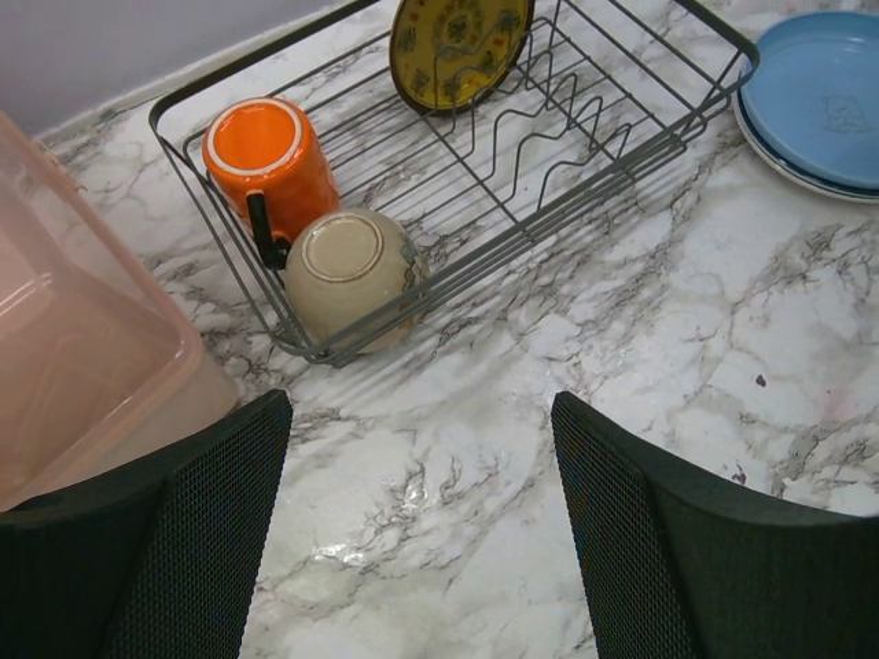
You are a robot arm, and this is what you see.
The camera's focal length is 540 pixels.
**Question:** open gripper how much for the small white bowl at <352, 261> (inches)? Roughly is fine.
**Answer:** I'd estimate 4 in.

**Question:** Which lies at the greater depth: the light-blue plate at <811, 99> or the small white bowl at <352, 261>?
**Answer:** The farther one is the light-blue plate.

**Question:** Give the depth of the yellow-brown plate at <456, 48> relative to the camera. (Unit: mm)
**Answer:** That's 481 mm.

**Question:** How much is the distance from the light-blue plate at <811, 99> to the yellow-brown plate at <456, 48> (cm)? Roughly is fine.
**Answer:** It comes to 33 cm.

